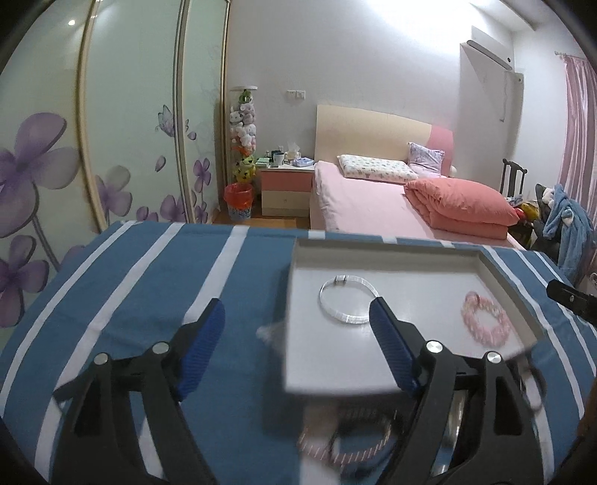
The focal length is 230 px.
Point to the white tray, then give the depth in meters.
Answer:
(410,248), 0.304 meters

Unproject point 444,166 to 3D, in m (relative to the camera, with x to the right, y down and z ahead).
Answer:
(1.534, -0.801, 1.939)

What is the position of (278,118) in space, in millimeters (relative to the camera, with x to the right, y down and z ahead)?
(-181, -1146, 1887)

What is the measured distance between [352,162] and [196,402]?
1867 millimetres

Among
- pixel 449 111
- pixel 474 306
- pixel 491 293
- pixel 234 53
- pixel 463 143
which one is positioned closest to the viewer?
pixel 474 306

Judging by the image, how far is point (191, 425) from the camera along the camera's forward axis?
0.121 metres

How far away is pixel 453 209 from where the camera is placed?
0.992m

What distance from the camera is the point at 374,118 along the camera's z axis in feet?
5.908

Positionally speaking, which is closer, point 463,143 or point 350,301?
point 350,301

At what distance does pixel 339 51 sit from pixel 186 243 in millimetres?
2185

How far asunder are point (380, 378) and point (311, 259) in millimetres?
176

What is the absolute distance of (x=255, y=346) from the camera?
0.643 feet

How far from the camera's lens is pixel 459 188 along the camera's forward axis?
41.34 inches

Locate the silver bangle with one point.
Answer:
[349,299]

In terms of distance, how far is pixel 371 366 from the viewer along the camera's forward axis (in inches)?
7.08

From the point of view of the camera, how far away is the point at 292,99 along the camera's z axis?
5.862 feet

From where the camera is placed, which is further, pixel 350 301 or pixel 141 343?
pixel 350 301

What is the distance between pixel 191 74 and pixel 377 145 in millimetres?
1684

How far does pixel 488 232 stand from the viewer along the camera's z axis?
40.45 inches
